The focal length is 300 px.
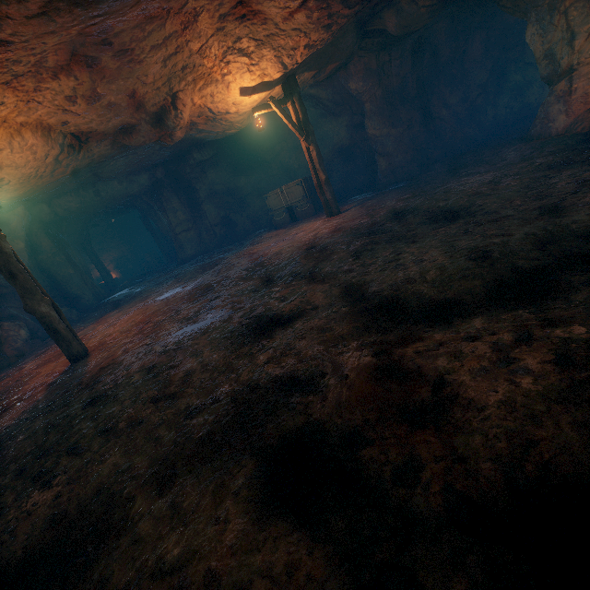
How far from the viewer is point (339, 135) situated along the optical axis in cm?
1474

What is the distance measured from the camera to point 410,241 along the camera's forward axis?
4.87m

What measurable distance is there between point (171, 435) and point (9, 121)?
29.4 feet

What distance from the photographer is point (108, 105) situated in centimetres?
775

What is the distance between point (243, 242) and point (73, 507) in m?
13.4

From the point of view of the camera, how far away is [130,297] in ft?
39.1

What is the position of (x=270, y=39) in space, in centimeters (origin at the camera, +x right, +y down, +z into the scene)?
(-62, -648, 747)

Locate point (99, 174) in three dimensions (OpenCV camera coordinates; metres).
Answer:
(-8.84, -5.43, 13.31)

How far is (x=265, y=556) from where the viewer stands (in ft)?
4.42

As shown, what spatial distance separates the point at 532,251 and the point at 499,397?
226 cm

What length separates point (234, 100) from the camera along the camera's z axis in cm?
966

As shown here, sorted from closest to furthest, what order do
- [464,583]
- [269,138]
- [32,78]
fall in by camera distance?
[464,583] → [32,78] → [269,138]

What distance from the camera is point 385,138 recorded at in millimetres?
12344

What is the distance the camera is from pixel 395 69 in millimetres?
11516

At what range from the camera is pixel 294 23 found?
6965mm

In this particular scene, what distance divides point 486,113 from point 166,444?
19.5 metres

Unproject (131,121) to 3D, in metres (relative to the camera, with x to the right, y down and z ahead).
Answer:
(-4.92, -5.22, 8.87)

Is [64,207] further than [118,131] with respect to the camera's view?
Yes

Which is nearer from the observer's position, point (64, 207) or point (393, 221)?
point (393, 221)

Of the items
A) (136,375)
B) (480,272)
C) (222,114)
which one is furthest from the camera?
(222,114)

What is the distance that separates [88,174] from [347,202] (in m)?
11.3

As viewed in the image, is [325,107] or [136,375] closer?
[136,375]

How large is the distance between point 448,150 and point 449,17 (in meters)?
4.66
